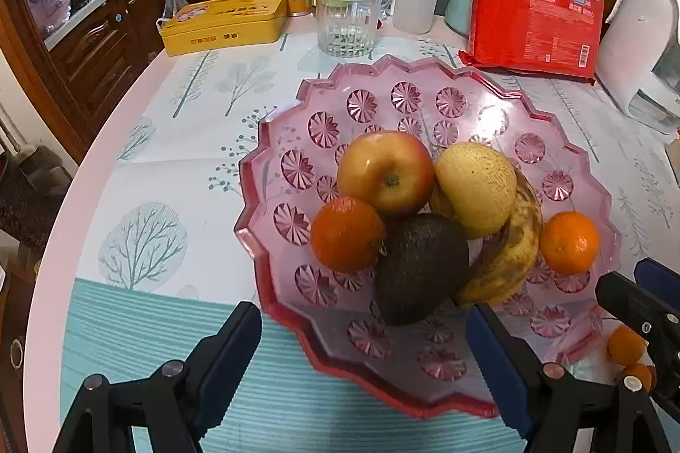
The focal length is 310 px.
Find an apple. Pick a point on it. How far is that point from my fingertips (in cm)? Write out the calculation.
Where the fingertips would meet: pixel (359, 305), depth ≈ 13.1 cm
Apple: pixel (385, 167), depth ≈ 18.9 cm
Ahead = object depth - fingertip depth = 18.9 - 13.1 = 5.8 cm
Right of the fingertips ≈ 1.6 cm
Down from the fingertips ≈ -7.1 cm
Total distance = √(ahead² + right² + down²) = √(5.8² + 1.6² + (-7.1)²) = 9.3 cm
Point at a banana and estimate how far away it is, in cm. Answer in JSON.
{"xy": [507, 258], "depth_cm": 19.4}
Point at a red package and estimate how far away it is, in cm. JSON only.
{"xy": [534, 24], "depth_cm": 30.2}
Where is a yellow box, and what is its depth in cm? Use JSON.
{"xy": [251, 19], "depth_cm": 32.9}
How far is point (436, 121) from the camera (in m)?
0.265
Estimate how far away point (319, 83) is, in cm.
22.2
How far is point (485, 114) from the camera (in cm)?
25.7
